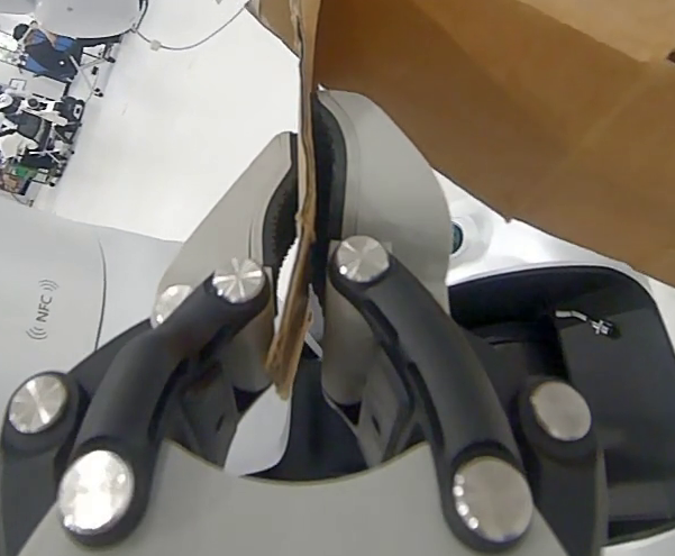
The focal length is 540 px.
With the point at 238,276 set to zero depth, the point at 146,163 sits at 3371 millimetres.
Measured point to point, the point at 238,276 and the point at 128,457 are 32 millimetres apart.
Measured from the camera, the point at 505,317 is 778 millimetres away.
